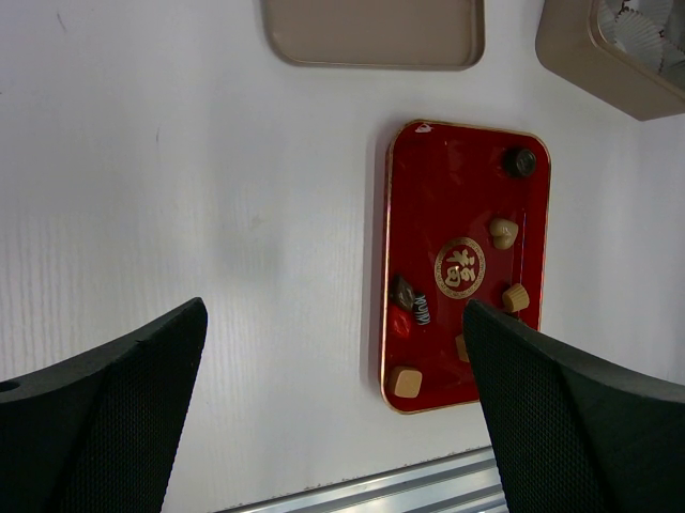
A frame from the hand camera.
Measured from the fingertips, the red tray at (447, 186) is 10 inches away.
